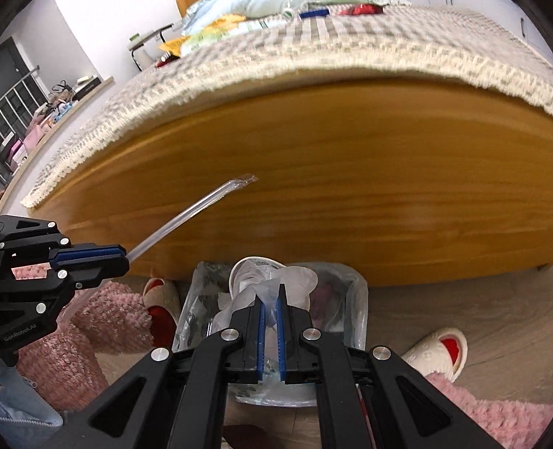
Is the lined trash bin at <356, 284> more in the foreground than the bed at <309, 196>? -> no
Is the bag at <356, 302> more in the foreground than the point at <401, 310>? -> yes
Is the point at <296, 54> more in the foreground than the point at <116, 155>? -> yes
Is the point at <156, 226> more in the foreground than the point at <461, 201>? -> no
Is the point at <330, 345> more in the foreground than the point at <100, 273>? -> yes
